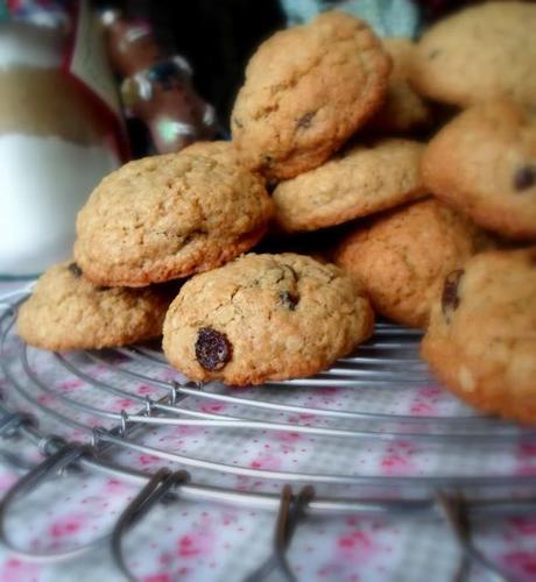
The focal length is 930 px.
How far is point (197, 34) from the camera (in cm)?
33.0
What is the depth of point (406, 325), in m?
0.28
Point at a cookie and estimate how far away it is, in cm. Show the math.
Pixel: (266, 320)
Edges: (163, 334), (368, 304)
Size in the image = √((368 - 163)² + (334 - 304)²) = 207 px
Real size ≈ 5.7 cm
Distance = focal length × real size / size in the image = 930 × 5.7 / 207 = 25.6 cm
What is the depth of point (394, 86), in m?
0.29
